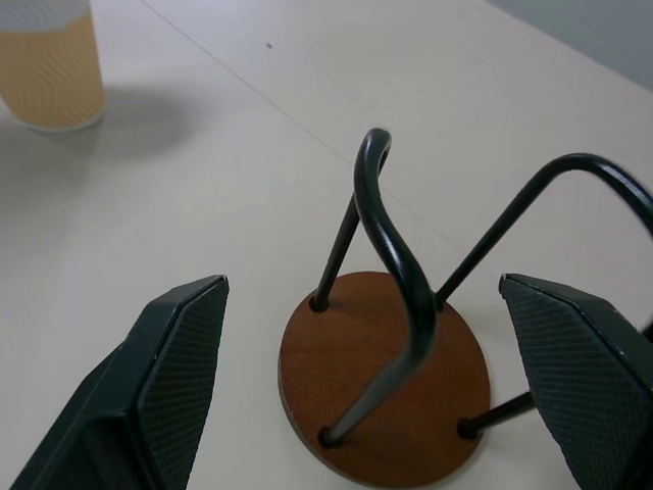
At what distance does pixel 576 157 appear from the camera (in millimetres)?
123

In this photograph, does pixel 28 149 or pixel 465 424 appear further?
pixel 28 149

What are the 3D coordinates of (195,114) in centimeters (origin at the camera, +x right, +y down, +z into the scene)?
(-9.4, -9.6, 29.7)

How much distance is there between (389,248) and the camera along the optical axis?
8.4 centimetres

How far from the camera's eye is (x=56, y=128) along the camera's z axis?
0.26m

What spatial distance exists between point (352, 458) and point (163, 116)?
25.3cm

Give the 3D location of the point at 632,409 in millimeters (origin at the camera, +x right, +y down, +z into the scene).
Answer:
(47, 25, 61)

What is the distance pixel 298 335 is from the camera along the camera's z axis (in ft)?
0.66

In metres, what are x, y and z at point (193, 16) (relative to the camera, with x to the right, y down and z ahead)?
(-0.120, -0.213, 0.373)

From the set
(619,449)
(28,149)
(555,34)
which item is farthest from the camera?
(555,34)

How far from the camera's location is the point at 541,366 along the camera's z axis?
0.279 feet

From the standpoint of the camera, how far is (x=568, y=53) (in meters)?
0.50

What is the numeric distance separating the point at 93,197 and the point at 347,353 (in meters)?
0.17

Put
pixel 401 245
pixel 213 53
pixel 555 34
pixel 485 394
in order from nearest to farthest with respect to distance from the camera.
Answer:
pixel 401 245
pixel 485 394
pixel 213 53
pixel 555 34

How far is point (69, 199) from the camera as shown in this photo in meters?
0.23

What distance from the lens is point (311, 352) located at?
0.20m

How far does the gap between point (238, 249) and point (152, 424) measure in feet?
0.58

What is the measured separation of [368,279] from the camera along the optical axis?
0.23m

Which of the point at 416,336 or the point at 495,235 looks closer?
the point at 416,336

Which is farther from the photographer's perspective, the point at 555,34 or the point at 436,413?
the point at 555,34

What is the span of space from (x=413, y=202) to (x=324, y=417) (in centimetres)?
16.3

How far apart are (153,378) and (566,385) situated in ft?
0.24

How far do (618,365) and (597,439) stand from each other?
1.5 cm
